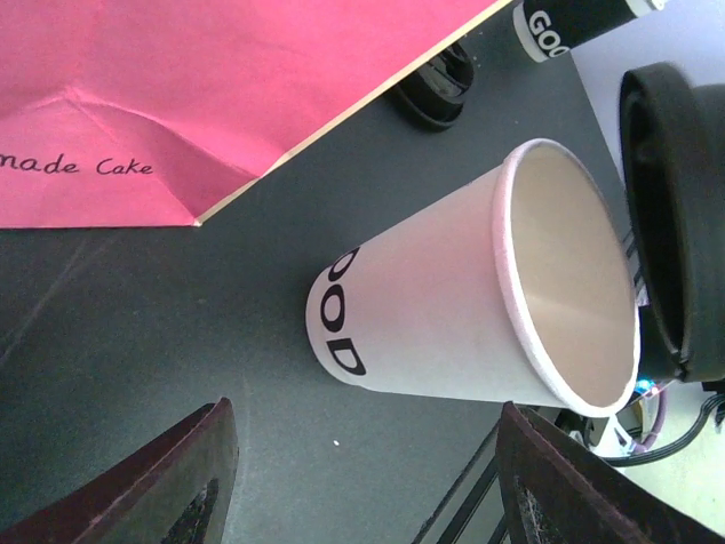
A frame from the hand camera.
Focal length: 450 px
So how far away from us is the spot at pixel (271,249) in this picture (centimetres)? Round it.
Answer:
20 centimeters
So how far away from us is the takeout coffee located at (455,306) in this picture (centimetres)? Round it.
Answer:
13 centimeters
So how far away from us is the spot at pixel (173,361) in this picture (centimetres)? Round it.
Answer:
16 centimeters
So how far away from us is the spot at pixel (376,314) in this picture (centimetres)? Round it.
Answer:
16 centimeters
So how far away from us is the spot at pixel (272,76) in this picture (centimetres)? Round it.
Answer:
10 centimeters
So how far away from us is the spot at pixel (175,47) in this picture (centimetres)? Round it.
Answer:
9 centimeters
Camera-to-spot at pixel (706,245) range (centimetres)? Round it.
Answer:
10 centimeters
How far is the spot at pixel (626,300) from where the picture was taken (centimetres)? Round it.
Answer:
16 centimeters
